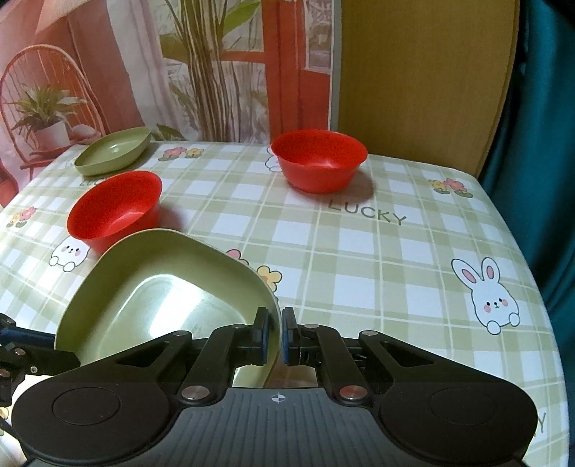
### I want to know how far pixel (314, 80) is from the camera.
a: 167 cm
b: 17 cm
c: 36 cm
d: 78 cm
c: 36 cm

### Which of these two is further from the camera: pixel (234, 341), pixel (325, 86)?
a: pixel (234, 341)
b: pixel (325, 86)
b: pixel (325, 86)

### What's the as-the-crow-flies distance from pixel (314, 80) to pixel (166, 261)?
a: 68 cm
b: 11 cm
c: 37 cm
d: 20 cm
c: 37 cm

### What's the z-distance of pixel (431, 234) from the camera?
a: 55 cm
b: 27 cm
b: 27 cm

